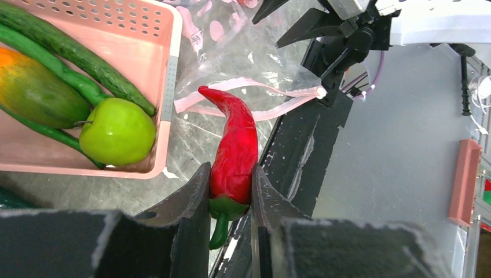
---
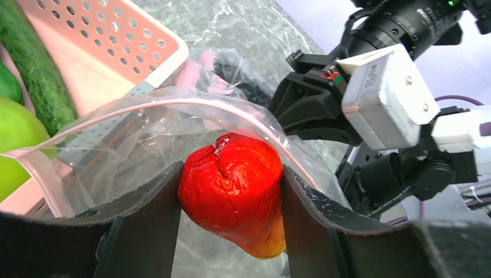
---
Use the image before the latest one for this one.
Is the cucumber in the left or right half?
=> left
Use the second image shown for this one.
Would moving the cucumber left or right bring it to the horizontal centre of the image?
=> right
